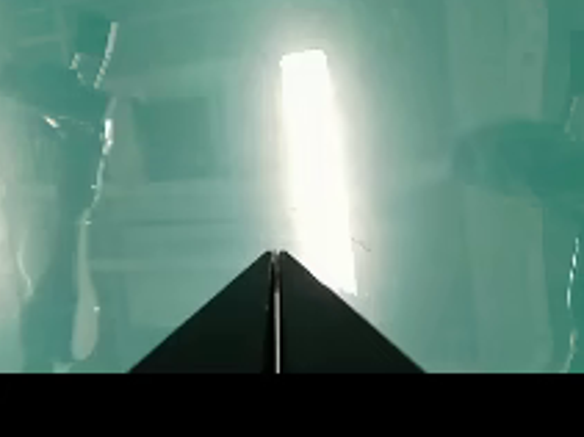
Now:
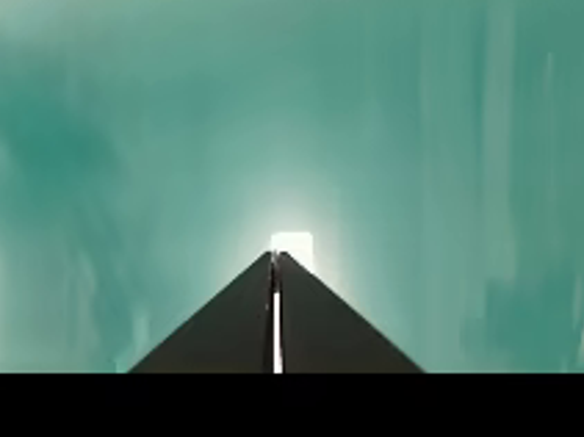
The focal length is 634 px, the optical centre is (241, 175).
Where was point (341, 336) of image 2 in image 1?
on the gripper
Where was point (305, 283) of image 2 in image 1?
on the gripper
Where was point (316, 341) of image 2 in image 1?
on the gripper
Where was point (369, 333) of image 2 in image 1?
on the gripper
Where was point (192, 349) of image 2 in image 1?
on the gripper
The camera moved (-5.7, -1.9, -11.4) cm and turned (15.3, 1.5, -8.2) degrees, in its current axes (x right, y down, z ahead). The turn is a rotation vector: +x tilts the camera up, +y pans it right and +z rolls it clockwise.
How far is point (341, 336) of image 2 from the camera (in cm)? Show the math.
In image 1: it moves with the camera, so can't triangulate
Depth by eye ≈ 11.8 cm
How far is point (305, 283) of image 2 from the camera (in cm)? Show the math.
In image 1: it moves with the camera, so can't triangulate
Depth by eye ≈ 14.5 cm
